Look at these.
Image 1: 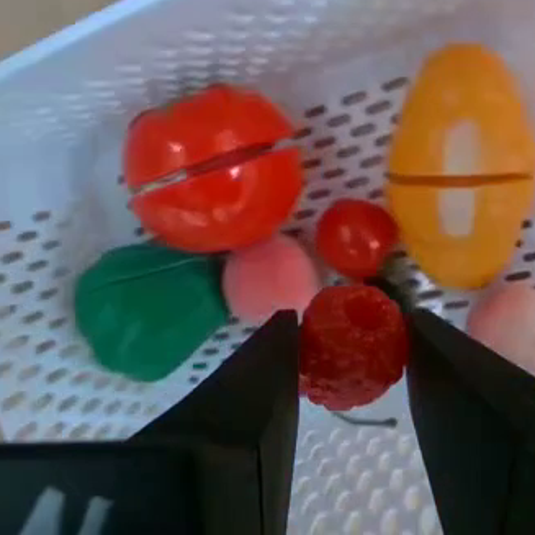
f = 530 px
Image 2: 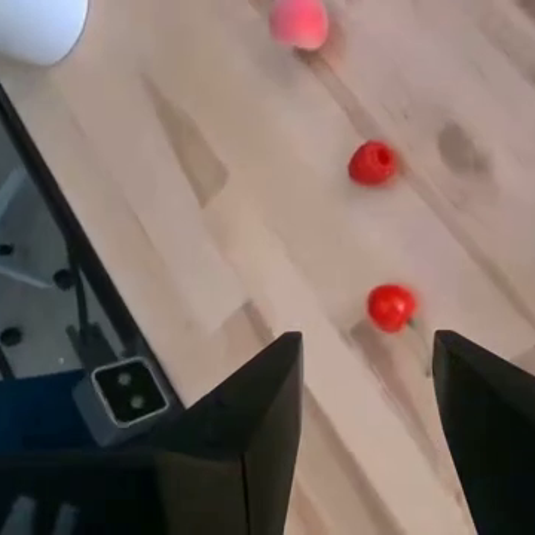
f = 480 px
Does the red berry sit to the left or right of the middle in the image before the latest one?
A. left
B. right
B. right
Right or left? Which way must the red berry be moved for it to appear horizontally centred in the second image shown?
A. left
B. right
A. left
